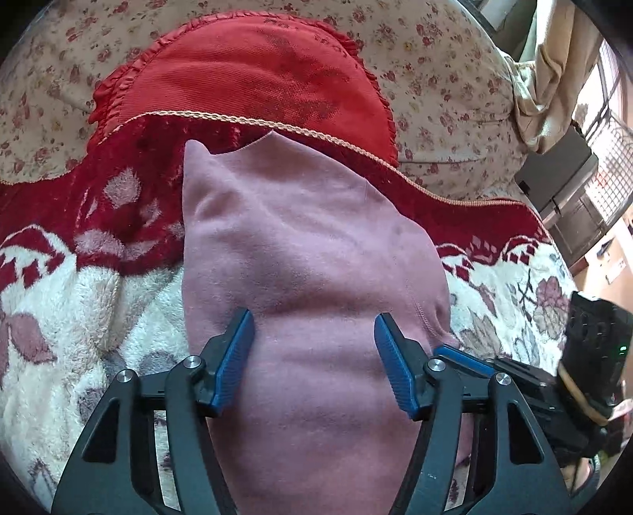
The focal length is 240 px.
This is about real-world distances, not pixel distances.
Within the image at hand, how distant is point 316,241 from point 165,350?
112mm

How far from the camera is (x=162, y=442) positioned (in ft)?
0.259

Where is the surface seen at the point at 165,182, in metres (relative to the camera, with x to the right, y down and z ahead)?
(-0.106, -0.056, 0.146)

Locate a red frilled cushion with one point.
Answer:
[253,79]

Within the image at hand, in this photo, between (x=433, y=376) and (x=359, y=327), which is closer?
(x=433, y=376)

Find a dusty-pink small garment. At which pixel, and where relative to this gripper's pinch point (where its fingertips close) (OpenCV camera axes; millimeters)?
(309,258), offset (-2, -36, 6)

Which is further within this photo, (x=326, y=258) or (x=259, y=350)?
(x=326, y=258)

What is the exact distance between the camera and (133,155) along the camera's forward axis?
0.433ft

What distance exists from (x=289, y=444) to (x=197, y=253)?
0.109 meters

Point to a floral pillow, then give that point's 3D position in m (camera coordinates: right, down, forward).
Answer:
[447, 79], at (0.297, -0.397, 0.370)

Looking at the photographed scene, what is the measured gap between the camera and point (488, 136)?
1.560 feet

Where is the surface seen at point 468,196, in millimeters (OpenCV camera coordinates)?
(392, -158, 513)

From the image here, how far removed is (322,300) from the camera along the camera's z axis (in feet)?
0.430

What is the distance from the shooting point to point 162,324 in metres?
0.120

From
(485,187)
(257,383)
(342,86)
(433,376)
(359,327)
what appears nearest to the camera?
(433,376)

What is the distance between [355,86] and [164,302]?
0.289 meters

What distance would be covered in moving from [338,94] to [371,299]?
22.0cm

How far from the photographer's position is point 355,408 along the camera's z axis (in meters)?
0.103

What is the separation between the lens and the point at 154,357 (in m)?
0.107

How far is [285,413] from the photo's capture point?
9.3cm
